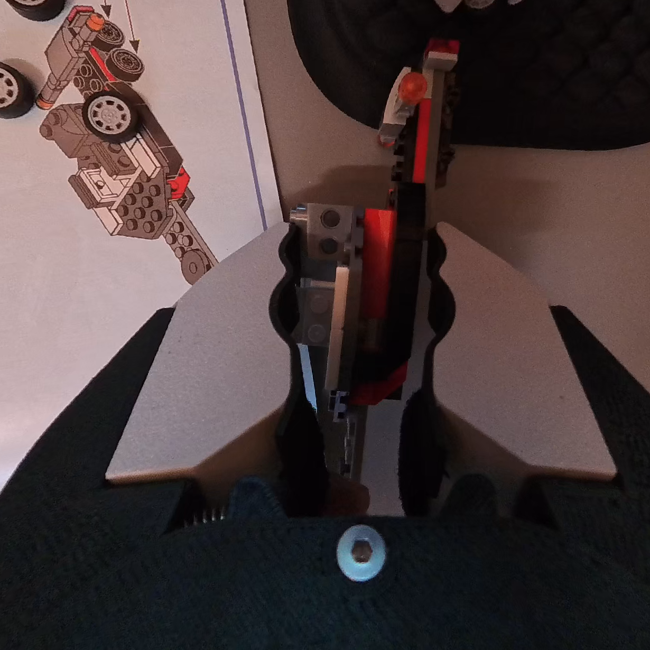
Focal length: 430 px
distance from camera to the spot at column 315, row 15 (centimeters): 12
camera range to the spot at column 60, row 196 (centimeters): 13
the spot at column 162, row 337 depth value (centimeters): 9
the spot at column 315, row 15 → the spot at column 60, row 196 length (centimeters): 10
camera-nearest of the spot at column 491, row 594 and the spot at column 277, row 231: spot at column 491, row 594
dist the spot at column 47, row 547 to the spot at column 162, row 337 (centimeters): 4
